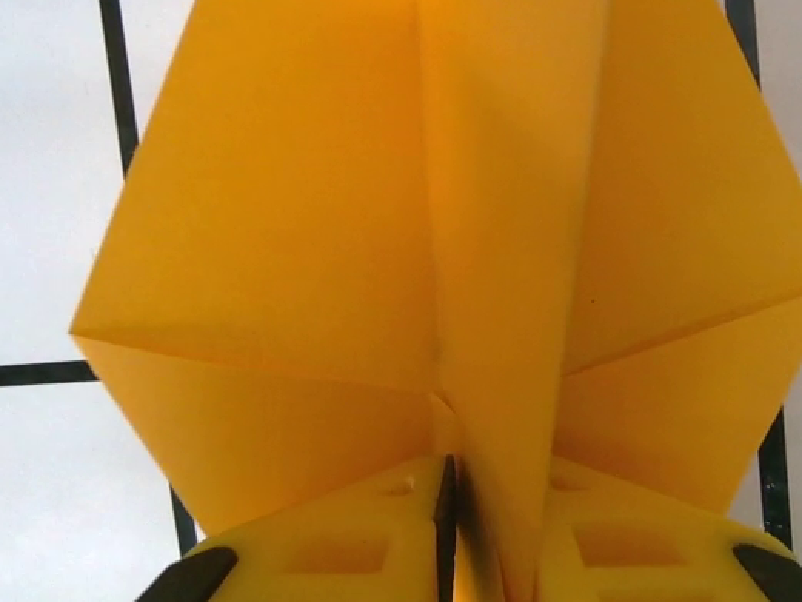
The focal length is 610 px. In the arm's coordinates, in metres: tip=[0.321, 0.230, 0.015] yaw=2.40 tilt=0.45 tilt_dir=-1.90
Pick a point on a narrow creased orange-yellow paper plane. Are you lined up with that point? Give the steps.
Narrow creased orange-yellow paper plane: pixel (380, 234)
Going straight down, the gripper lands at: (488, 468)
Offset right in the image ~ -0.013 m
Offset up in the image ~ 0.038 m
Image right, in the arm's axes = (cos(yaw), sin(yaw)) = (cos(2.40), sin(2.40)) = (-0.737, 0.675)
Image up, in the arm's axes = (-sin(yaw), cos(yaw)) = (-0.675, -0.737)
Move = offset right * image right + offset up * image up = -0.013 * (-0.737, 0.675) + 0.038 * (-0.675, -0.737) = (-0.016, -0.037) m
New position = tip + move = (0.321, 0.230) + (-0.016, -0.037) = (0.305, 0.193) m
Distance to move = sqrt((-0.016)**2 + (-0.037)**2) = 0.040 m
Lined up (within 0.02 m)? 0.040 >= 0.02, so no
